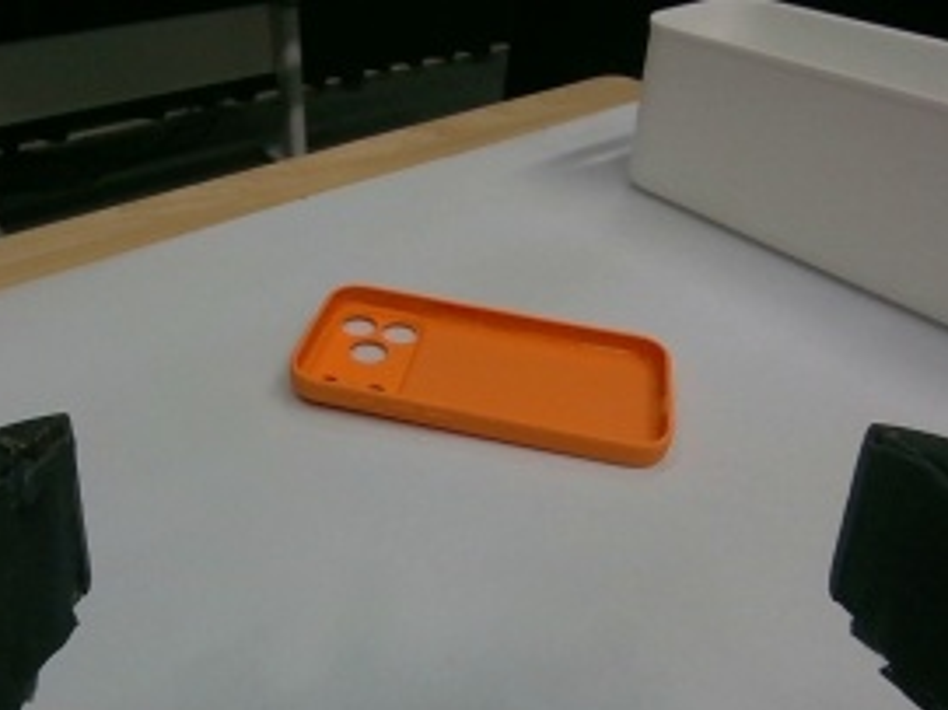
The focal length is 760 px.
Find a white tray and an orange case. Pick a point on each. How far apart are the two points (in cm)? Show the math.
White tray: pixel (911, 155), depth ≈ 33.5 cm
Orange case: pixel (494, 375), depth ≈ 32.2 cm
Difference in the image plane ≈ 21.2 cm
Depth difference = 33.5 - 32.2 = 1.3 cm
Total distance = √(difference in the image plane² + depth difference²) = √(21.2² + 1.3²) = 21.2 cm
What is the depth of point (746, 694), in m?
0.217
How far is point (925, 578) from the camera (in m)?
0.067
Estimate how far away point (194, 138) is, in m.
2.084
